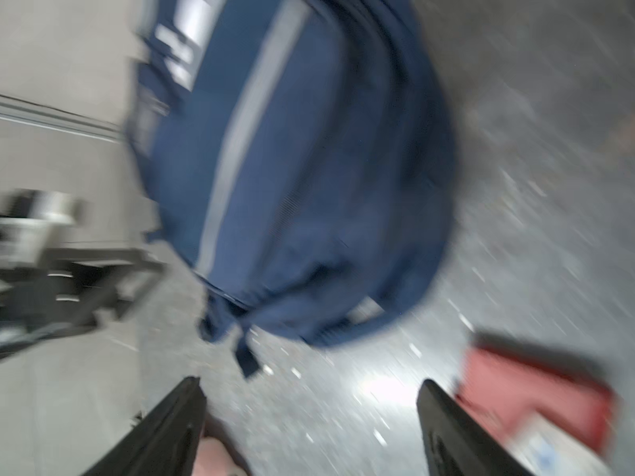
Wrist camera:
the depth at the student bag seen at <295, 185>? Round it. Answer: 7 inches
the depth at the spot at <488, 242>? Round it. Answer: 8 inches
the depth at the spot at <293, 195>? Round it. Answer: 7 inches
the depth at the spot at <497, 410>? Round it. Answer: 8 inches
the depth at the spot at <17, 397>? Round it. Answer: 21 inches
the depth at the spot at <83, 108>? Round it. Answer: 25 inches
